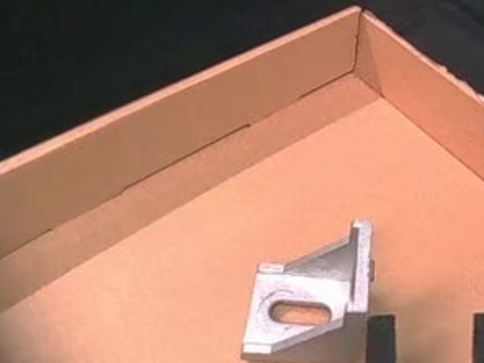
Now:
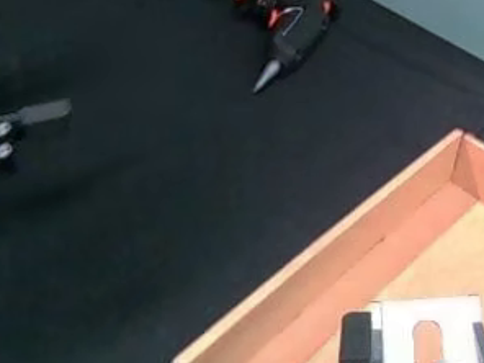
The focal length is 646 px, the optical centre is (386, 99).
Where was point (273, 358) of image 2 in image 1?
[68, 238]
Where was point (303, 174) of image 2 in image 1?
[181, 50]
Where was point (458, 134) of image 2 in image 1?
[354, 11]
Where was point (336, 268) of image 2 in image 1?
[173, 145]
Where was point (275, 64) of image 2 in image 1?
out of view
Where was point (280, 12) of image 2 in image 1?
out of view
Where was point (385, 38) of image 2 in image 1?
out of view
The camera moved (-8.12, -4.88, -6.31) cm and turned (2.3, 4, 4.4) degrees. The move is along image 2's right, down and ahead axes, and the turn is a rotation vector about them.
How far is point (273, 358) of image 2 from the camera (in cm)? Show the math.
Match in image 1: (68, 238)
Lens distortion: small
With the camera's turn undone = (68, 238) rotated by (-2.3, -4, -4.4) degrees = (20, 298)
Parallax in x = 20 - 273 = -253 px
Pixels from centre = 20 - 386 = -366 px
Depth = (focal length * move right - pixels from centre * move ahead) / parallax = (646 * (-8.12) - (-366) * (-6.31)) / (-253) = (-5245.52 - 2309.46) / (-253) = -7554.98 / (-253) = 29.9 cm
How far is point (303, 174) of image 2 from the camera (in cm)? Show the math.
Match in image 1: (181, 50)
Lens distortion: small
With the camera's turn undone = (181, 50) rotated by (-2.3, -4, -4.4) degrees = (128, 93)
Parallax in x = 128 - 303 = -175 px
Pixels from centre = 128 - 386 = -258 px
Depth = (focal length * move right - pixels from centre * move ahead) / parallax = (646 * (-8.12) - (-258) * (-6.31)) / (-175) = (-5245.52 - 1627.98) / (-175) = -6873.5 / (-175) = 39.3 cm
